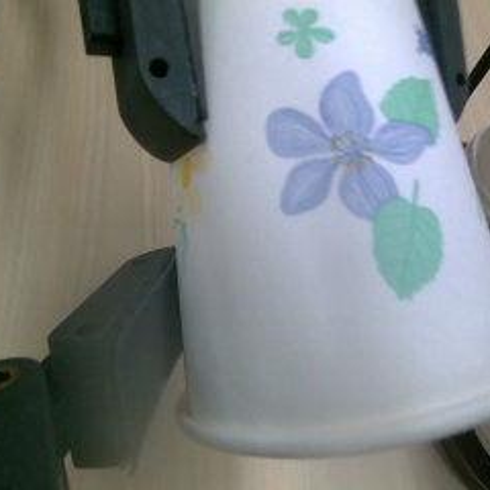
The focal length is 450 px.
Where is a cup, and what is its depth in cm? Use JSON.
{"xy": [358, 354], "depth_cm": 6.3}
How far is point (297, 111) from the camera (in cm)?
6.7
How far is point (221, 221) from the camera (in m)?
0.070
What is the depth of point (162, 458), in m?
0.171
